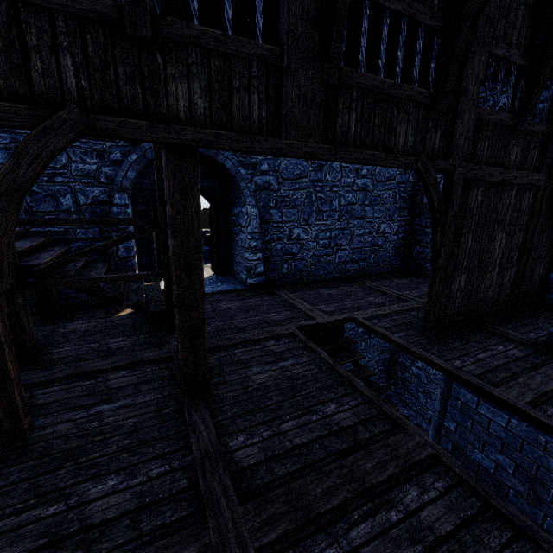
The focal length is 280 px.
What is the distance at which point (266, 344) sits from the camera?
16.4ft

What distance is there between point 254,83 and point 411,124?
2.44m

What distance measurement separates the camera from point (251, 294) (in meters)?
7.74

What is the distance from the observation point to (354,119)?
359 cm

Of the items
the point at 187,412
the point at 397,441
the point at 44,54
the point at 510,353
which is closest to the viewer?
the point at 44,54

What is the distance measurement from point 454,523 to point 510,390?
2449 mm

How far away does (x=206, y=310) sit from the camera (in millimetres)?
6492

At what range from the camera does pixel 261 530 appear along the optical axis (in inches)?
83.5

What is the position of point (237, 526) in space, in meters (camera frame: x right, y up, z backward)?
(-0.30, -1.94, -2.14)

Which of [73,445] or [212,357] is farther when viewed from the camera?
[212,357]

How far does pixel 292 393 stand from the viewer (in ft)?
12.2

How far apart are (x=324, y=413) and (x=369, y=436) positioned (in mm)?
553

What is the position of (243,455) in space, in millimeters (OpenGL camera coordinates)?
(-334, -1802, -2779)

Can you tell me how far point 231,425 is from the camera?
3152mm

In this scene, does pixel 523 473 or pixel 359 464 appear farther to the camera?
pixel 523 473

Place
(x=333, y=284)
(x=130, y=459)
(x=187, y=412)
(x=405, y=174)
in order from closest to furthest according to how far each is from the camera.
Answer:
(x=130, y=459) → (x=187, y=412) → (x=333, y=284) → (x=405, y=174)

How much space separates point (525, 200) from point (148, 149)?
8199 mm

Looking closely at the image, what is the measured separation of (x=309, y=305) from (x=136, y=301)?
152 inches

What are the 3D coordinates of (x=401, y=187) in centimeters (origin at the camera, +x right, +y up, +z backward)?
(443, 317, -980)

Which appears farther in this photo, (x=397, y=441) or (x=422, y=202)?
(x=422, y=202)

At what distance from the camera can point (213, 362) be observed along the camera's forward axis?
4.39 metres

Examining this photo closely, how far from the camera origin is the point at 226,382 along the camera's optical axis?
391 cm

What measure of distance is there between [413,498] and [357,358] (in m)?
3.64
